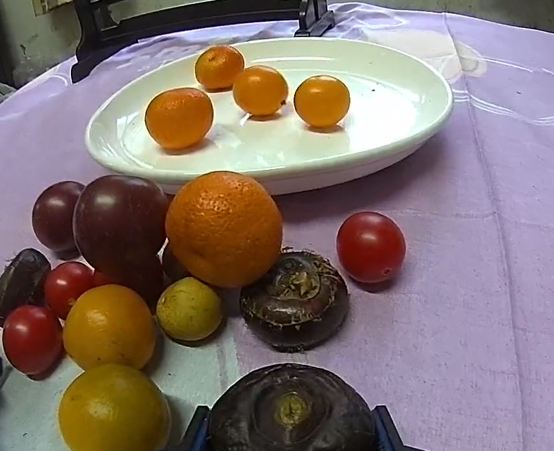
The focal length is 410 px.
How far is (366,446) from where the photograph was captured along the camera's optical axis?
0.089 meters

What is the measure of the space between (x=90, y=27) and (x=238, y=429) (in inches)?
25.38

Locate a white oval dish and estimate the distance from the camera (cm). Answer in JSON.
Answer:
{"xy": [397, 144], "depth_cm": 19.2}

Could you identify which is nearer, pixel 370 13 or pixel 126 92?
pixel 126 92

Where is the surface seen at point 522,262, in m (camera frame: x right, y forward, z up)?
(0.116, 0.168, -0.012)

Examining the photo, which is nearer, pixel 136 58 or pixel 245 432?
pixel 245 432

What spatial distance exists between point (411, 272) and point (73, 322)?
0.143 metres

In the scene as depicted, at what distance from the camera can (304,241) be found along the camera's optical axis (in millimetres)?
197

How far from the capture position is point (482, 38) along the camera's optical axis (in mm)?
418

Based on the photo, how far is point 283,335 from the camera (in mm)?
141

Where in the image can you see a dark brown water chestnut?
[291, 439]

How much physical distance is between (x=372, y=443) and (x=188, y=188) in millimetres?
104

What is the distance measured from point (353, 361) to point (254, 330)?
0.039 m

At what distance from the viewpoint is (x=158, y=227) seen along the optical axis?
15.1 centimetres

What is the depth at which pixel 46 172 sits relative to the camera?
305 millimetres

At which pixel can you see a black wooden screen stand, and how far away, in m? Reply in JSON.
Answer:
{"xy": [185, 18], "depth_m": 0.516}

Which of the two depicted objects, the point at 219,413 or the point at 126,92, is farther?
the point at 126,92

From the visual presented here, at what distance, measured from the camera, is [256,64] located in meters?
0.370

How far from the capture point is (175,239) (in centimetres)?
14.6

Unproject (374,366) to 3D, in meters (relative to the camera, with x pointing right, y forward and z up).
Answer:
(0.036, 0.141, -0.051)
